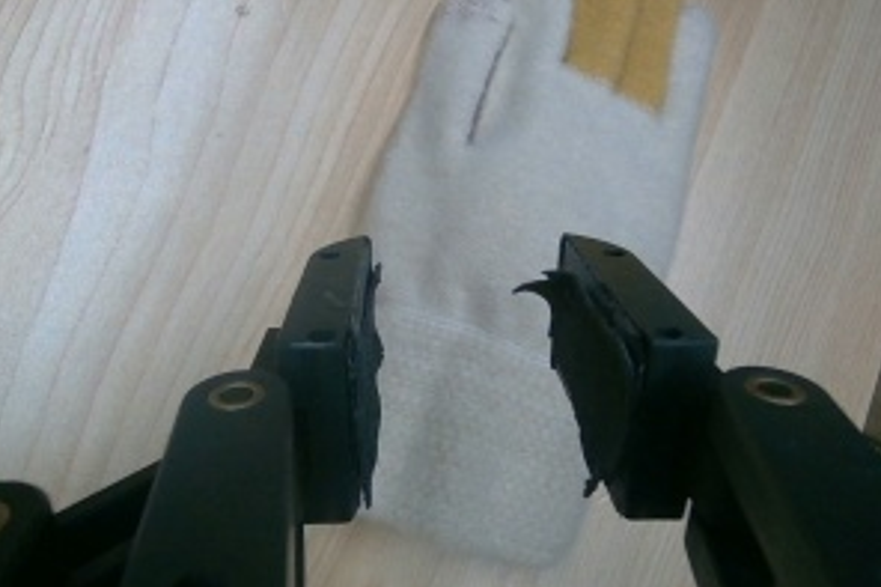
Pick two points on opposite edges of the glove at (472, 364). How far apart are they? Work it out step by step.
Real size ≈ 14.5 cm
Opposite edges: (416, 531), (573, 71)
Size in pixels = √((573 − 416)² + (531 − 71)²) = 486 px
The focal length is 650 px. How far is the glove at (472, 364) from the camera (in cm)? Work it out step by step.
Depth = focal length × real size / size in pixels = 650 × 14.5 / 486 = 19.4 cm
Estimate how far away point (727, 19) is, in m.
0.23
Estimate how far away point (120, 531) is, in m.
0.07
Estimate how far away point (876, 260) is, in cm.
21.8
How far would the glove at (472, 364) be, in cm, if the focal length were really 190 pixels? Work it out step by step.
Depth = focal length × real size / size in pixels = 190 × 14.5 / 486 = 5.7 cm
